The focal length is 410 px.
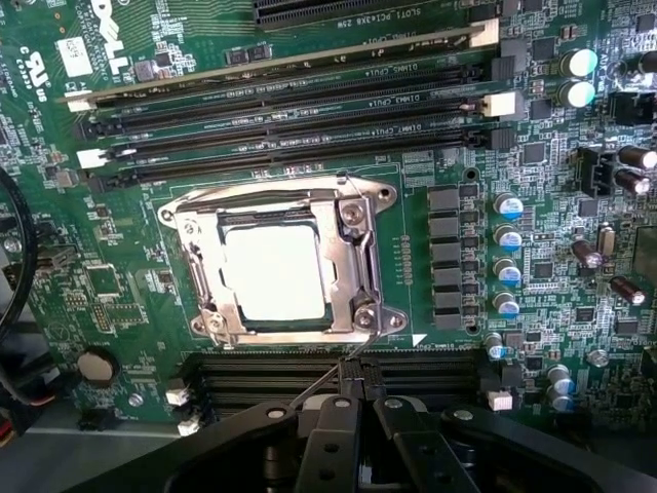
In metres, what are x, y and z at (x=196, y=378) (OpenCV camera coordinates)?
(-0.064, 0.062, 0.195)

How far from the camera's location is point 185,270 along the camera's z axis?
185mm

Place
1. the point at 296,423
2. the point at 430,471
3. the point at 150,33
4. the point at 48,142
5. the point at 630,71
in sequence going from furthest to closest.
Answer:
the point at 48,142 → the point at 150,33 → the point at 630,71 → the point at 296,423 → the point at 430,471

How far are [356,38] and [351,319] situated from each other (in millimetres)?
107

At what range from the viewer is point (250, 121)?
0.152 m

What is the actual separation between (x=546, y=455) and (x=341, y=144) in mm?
113

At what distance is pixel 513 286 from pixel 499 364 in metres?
0.038

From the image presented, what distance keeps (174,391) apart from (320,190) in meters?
0.119

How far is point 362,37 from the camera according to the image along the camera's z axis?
0.137 meters

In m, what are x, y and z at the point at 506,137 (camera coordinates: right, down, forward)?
(0.055, -0.035, 0.124)

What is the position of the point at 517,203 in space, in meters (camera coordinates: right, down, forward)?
(0.066, -0.016, 0.141)

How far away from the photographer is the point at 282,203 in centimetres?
16.0

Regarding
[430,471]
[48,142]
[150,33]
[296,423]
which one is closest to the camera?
[430,471]

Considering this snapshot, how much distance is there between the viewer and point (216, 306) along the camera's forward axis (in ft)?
0.609

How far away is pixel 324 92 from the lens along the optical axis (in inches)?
5.67

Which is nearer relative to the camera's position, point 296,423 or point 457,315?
point 296,423

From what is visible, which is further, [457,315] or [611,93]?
[457,315]

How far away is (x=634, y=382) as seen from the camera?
0.168m

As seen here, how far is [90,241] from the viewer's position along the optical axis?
0.619ft

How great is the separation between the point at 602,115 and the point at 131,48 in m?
0.170

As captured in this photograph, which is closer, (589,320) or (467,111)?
(467,111)

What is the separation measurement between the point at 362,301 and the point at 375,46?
0.100m

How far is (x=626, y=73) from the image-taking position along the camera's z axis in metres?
0.128
